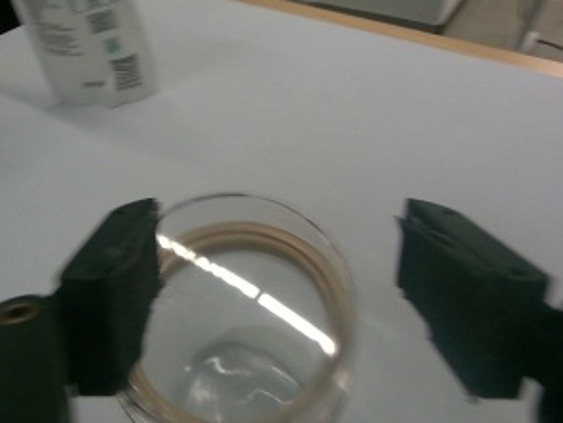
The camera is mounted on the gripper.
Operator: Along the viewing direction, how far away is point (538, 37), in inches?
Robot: 67.9
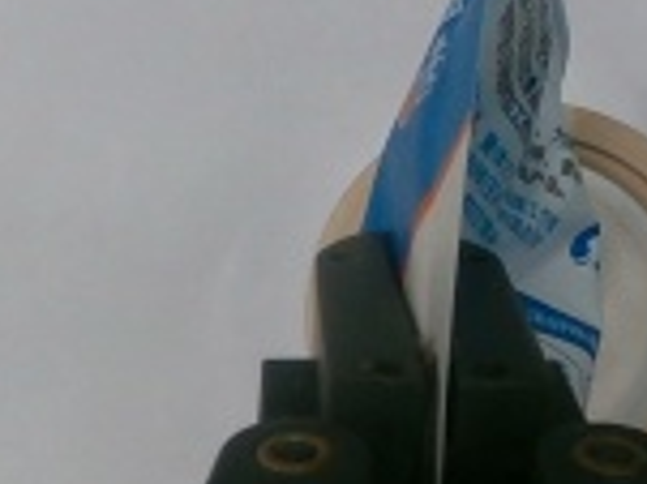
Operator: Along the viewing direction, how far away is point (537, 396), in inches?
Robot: 3.4
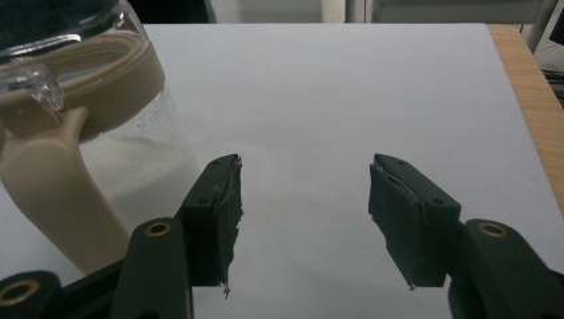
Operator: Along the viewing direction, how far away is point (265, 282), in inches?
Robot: 5.4
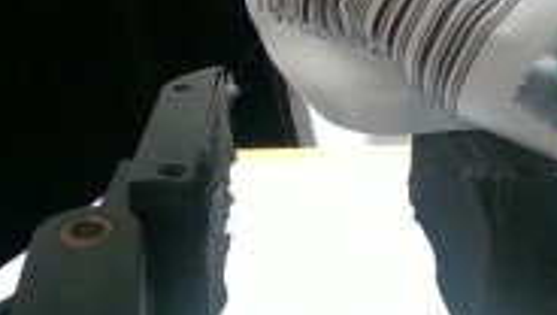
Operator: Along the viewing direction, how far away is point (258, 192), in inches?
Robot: 19.4
